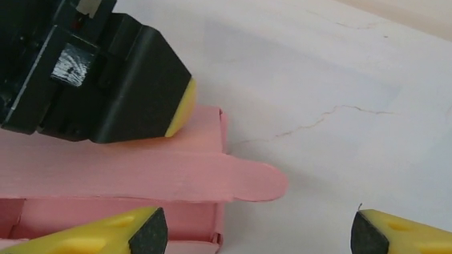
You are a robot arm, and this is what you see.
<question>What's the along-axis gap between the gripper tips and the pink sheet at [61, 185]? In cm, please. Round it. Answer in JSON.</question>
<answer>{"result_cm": 4}</answer>
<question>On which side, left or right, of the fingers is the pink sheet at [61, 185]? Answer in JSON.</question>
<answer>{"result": "left"}</answer>
